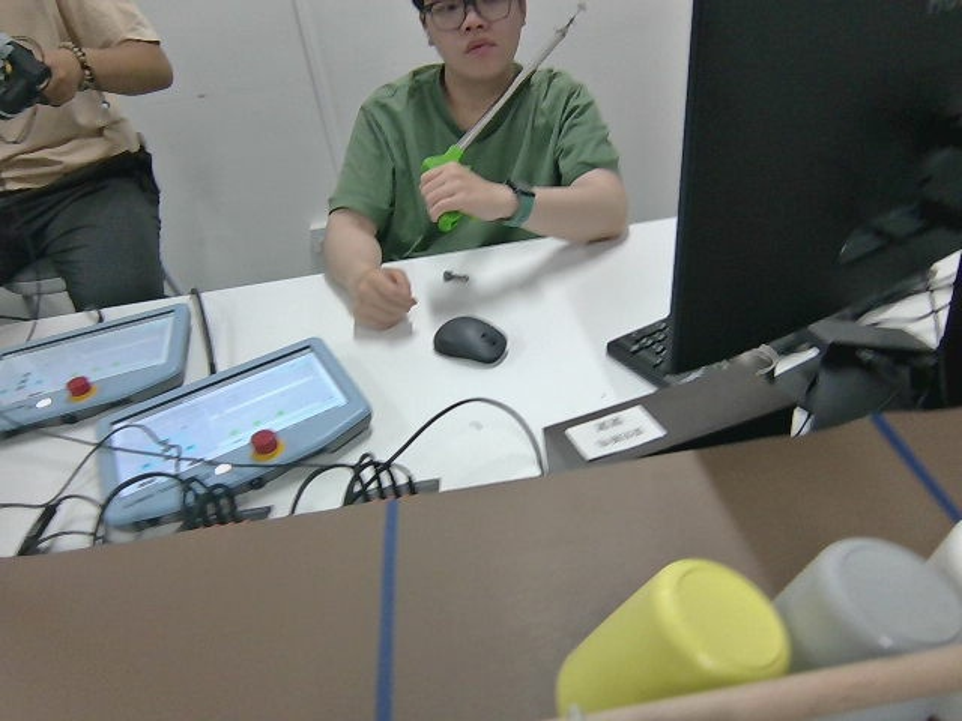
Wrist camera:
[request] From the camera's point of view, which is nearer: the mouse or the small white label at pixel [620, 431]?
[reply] The small white label.
